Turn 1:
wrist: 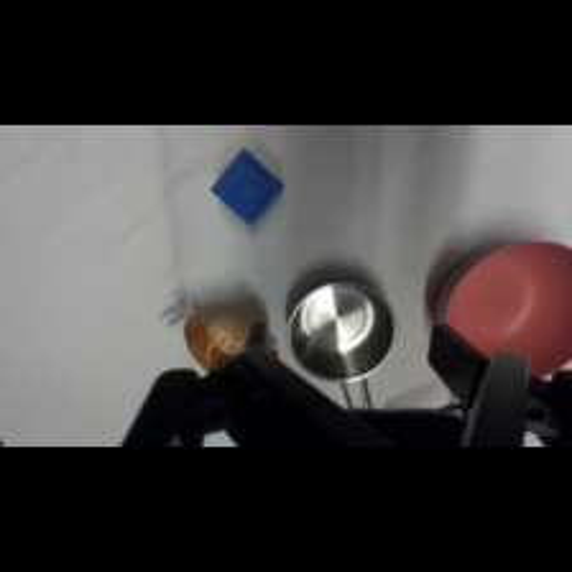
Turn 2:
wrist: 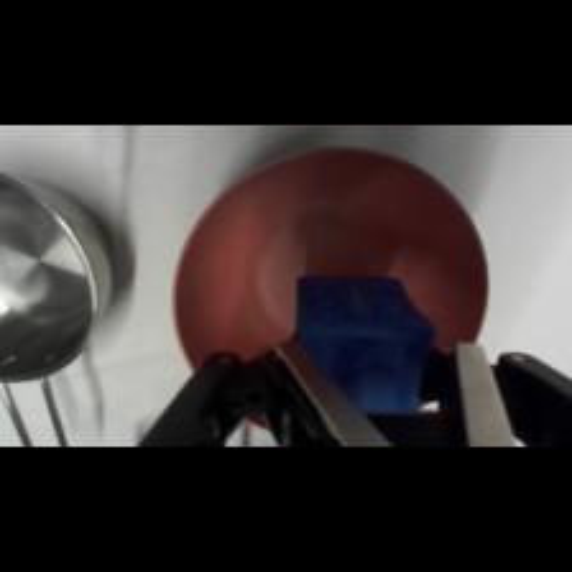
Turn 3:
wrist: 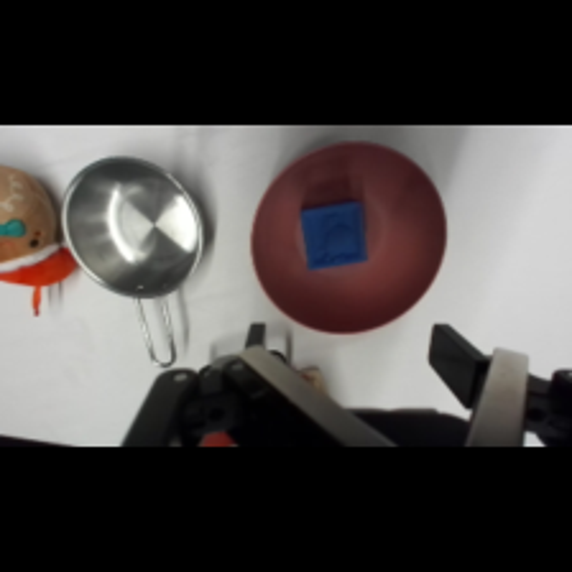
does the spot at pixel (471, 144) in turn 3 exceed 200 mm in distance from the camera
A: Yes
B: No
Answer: A
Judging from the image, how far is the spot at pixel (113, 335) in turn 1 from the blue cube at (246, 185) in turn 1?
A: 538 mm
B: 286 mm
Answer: B
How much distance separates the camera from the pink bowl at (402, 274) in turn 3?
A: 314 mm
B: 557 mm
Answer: A
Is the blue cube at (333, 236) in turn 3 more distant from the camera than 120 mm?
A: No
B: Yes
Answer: B
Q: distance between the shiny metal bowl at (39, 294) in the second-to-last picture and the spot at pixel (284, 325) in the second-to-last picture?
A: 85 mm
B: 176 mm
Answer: B
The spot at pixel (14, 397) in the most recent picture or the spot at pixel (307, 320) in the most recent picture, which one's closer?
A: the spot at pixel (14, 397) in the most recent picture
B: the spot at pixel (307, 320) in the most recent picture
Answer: B
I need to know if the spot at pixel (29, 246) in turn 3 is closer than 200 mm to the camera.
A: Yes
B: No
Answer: B
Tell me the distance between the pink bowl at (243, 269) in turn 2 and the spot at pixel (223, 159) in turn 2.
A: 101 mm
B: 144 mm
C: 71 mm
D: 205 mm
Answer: C
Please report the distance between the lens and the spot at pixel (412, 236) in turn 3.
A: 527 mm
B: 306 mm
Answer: B
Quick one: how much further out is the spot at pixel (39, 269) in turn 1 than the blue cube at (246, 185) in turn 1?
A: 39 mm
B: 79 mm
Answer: B
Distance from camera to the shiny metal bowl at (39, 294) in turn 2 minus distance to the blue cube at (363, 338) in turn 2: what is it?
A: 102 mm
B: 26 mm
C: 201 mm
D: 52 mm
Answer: A
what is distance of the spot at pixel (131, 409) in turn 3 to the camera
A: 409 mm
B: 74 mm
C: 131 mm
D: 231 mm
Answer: A
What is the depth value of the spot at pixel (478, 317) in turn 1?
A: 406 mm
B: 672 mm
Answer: A
